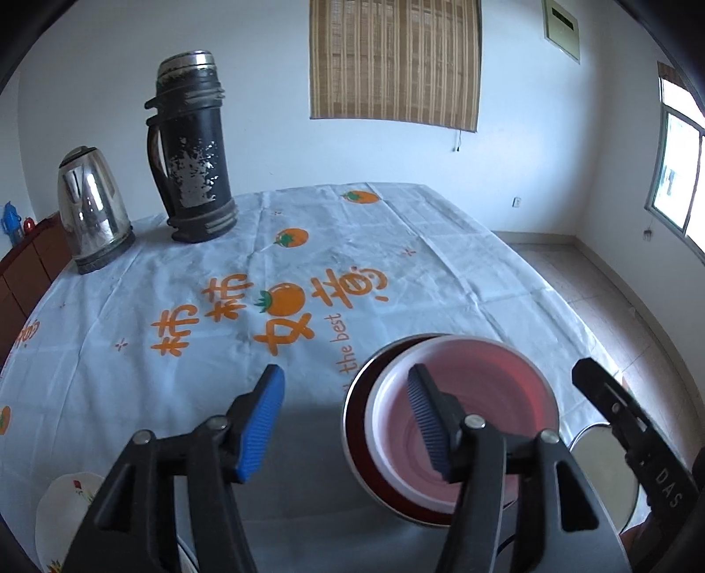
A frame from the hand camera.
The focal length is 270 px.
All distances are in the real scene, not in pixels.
The point at (333,242) and the point at (304,247) sit about 5cm from each other.
When the point at (566,288) and the point at (148,423) are compared by distance to the camera, the closer is the point at (148,423).
Seen from the camera, the point at (412,119) lies further off than the point at (333,242) by about 105cm.
From the lens, the point at (304,247) is about 39cm away.
The segment joining the point at (566,288) and the point at (412,119) has a length of 182cm.
The point at (148,423) and the point at (261,172) are 167cm apart.
In camera coordinates, the point at (261,172) has a depth of 151cm.
